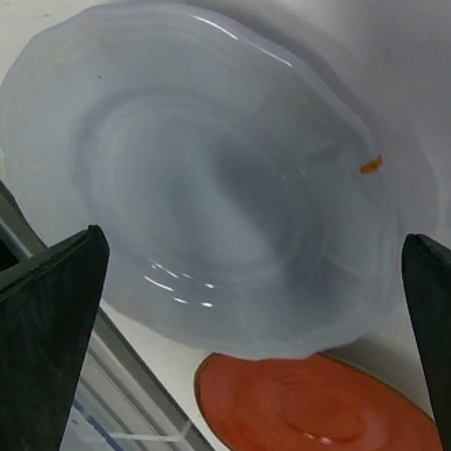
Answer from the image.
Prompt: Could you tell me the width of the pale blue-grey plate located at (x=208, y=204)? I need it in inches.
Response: 6.5in or so.

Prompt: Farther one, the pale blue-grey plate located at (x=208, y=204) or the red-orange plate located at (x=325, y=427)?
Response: That's the red-orange plate.

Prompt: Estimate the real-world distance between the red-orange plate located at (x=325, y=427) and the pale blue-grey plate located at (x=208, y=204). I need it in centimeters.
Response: About 12.9cm.

